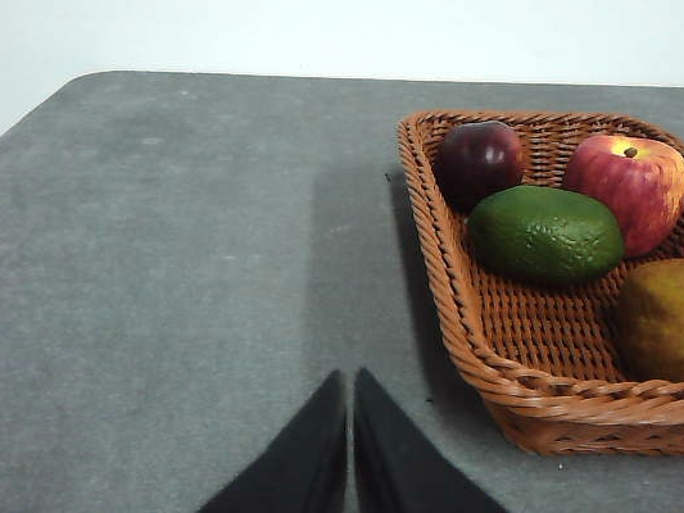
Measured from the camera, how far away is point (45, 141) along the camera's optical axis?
0.507 metres

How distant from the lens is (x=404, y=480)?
0.080m

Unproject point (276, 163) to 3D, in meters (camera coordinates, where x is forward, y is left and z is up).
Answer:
(0.490, 0.055, 0.079)

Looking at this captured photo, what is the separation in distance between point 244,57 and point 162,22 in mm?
95

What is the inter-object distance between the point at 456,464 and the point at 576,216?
148mm

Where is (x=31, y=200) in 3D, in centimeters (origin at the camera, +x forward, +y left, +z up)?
(41.8, 22.0, 4.0)

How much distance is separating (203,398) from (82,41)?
54.6cm

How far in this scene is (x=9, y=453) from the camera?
24.4cm

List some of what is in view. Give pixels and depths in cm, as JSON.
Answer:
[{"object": "dark red round fruit", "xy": [480, 160], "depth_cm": 37.5}, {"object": "green oval fruit", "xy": [544, 234], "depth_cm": 30.9}, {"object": "small dull-brown oval fruit", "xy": [682, 321], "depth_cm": 25.0}, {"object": "red-yellow apple", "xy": [625, 182], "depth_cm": 33.1}]

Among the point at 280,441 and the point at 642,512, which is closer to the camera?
the point at 280,441

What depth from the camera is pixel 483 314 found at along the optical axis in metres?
0.313

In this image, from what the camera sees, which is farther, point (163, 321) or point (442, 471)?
point (163, 321)

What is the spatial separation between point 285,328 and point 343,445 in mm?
209

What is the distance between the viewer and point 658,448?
0.234 meters

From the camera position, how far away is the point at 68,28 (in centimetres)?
65.2

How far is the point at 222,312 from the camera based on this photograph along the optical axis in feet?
1.064

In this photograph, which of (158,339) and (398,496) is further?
(158,339)

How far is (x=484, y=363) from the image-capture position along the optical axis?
0.696 ft
